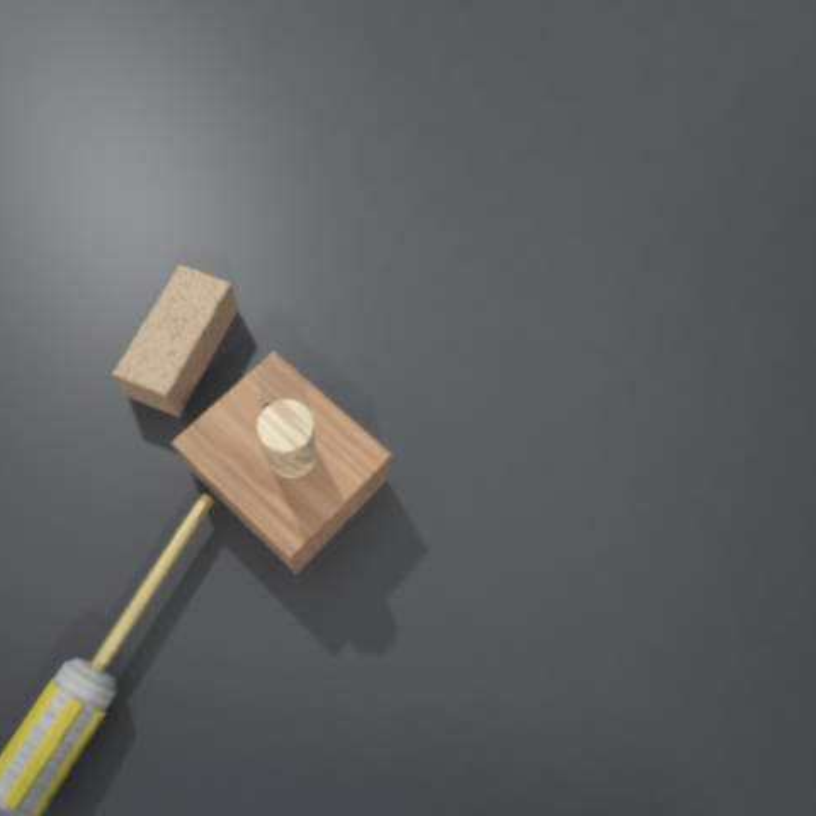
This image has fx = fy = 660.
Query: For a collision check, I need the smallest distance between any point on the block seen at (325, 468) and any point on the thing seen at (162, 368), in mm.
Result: 22 mm
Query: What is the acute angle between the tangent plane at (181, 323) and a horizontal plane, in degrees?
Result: 0°
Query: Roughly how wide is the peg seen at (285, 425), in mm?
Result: 19 mm
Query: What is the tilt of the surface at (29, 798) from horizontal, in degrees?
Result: 52°
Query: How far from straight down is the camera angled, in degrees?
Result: 24°
